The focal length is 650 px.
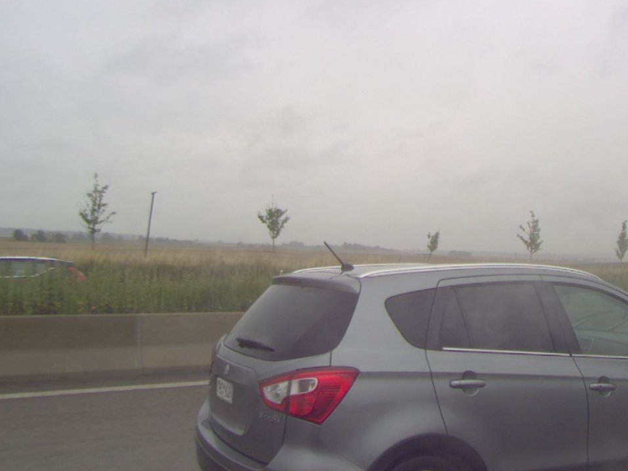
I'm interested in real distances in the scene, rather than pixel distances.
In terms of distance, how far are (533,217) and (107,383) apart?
151 feet

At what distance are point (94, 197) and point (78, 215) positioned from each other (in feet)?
3.66

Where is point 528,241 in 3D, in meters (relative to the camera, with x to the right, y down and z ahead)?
(15.31, 0.37, 45.22)

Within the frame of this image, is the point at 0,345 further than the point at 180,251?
No

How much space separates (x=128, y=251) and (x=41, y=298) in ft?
73.3

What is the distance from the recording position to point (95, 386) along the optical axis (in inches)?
98.0

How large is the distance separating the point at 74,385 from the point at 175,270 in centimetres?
868

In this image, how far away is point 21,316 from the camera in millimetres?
9283

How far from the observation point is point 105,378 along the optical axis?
8.55 feet

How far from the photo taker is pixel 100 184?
3346 cm

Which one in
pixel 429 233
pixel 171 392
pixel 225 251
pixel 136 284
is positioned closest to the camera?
pixel 171 392

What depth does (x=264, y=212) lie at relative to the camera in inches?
1466

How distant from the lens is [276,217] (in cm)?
3726

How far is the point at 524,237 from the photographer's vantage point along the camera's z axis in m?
45.6

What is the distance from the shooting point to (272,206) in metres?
36.7

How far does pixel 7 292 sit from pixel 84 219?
24.4 meters

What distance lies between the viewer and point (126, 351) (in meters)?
2.89

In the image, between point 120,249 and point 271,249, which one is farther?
point 271,249

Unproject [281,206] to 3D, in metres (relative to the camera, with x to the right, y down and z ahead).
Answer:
(-1.80, -1.55, 37.82)

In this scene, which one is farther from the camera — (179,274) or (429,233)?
(429,233)

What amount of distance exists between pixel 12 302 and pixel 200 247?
24.6 meters

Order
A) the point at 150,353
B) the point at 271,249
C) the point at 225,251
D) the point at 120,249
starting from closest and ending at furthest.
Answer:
the point at 150,353 < the point at 120,249 < the point at 225,251 < the point at 271,249

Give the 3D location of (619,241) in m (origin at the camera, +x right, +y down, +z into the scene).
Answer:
(24.05, 0.40, 49.00)
